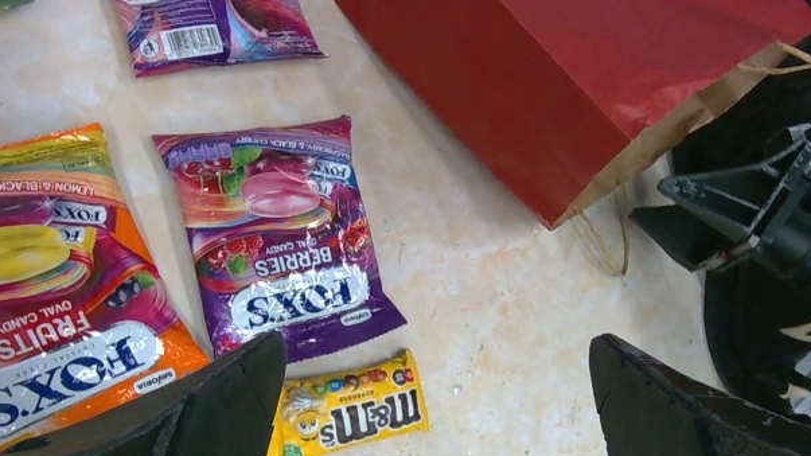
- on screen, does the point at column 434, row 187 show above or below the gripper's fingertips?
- Above
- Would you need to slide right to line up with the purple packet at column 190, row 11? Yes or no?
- No
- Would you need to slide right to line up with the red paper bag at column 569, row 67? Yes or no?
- Yes
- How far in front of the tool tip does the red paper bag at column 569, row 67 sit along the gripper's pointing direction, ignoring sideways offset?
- Around 213 mm
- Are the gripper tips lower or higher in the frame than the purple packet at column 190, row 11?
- Lower
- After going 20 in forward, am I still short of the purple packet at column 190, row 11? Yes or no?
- No
